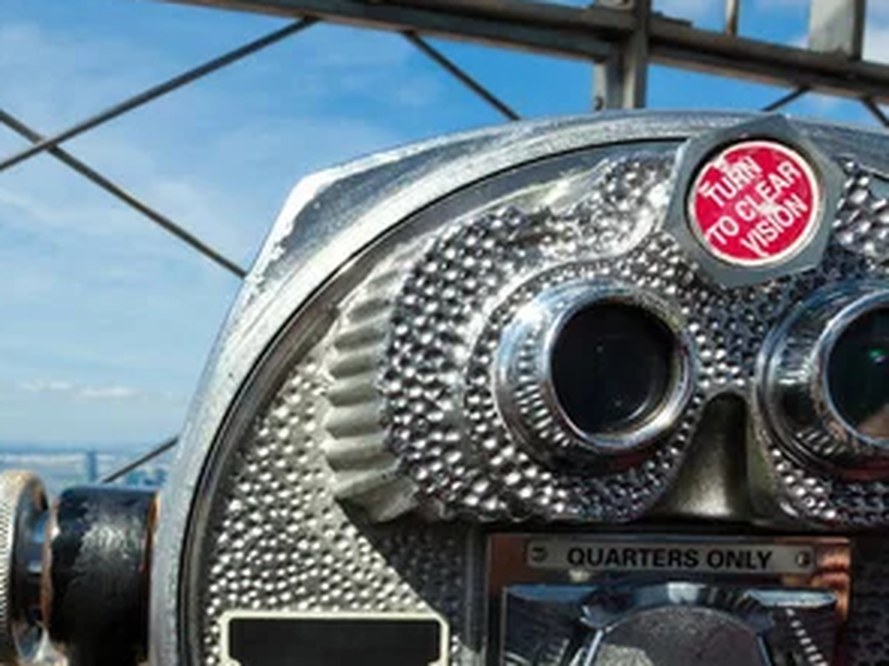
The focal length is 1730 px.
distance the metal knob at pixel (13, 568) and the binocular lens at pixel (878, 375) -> 22.9cm
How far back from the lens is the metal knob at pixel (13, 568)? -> 46.9cm
